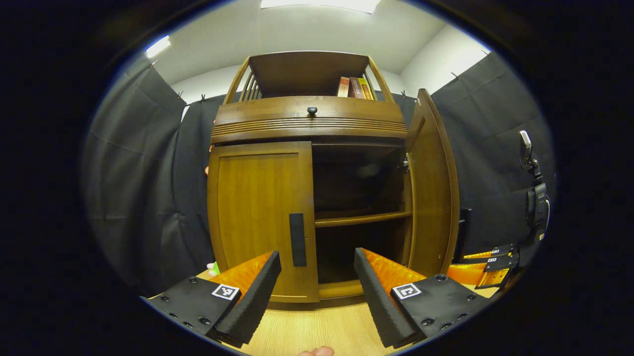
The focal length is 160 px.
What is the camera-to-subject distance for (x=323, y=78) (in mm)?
714

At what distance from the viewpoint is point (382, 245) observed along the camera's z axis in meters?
0.59

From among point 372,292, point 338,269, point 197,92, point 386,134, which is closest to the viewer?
point 372,292

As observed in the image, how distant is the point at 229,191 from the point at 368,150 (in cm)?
42.9

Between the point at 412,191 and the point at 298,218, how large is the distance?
0.32 m

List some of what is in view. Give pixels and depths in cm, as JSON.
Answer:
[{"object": "dark vertical handle", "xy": [296, 239], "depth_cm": 32.5}, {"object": "wooden shoe cabinet", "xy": [309, 120], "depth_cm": 39.8}]

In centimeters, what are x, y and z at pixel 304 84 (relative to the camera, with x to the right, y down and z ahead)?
(-6.9, -63.4, 76.8)

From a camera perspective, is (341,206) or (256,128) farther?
(341,206)

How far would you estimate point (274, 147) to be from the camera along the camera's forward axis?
38.9 cm

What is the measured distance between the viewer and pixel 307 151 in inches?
15.53

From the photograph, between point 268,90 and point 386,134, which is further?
point 268,90

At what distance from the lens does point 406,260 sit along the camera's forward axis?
37.5 centimetres

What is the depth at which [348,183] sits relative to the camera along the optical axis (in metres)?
0.76

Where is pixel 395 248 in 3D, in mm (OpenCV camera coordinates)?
(280, 277, 468)

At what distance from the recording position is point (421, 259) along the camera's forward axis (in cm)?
30.3

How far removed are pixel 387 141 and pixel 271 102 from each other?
0.37m

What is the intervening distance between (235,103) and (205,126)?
763mm

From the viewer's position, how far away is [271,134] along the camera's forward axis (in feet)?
1.26
